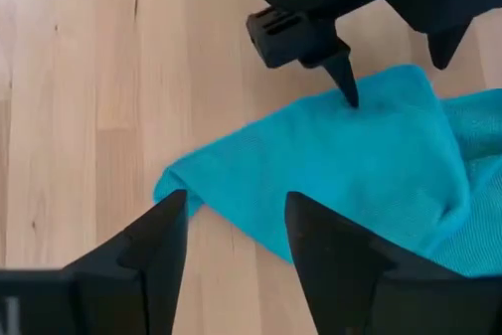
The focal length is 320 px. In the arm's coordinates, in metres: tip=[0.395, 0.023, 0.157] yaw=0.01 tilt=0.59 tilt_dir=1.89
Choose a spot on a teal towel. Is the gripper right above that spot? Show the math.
Teal towel: pixel (410, 162)
Where the gripper would land: (262, 218)
Error right in the picture ≈ 0.114 m
Error up in the picture ≈ 0.042 m
Picture right, in the arm's axes = (cos(yaw), sin(yaw)) = (cos(0.01), sin(0.01)) = (1.000, 0.010)
Picture up, in the arm's axes = (-sin(yaw), cos(yaw)) = (-0.010, 1.000)
Move = error right · picture right + error up · picture up = 0.114 · (1.000, 0.010) + 0.042 · (-0.010, 1.000) = (0.114, 0.043) m
New position = tip + move = (0.395, 0.023) + (0.114, 0.043) = (0.509, 0.066) m
Distance to move = √(0.114² + 0.043²) = 0.122 m
Lined up (within 0.02 m)? 0.122 ≥ 0.02, so no
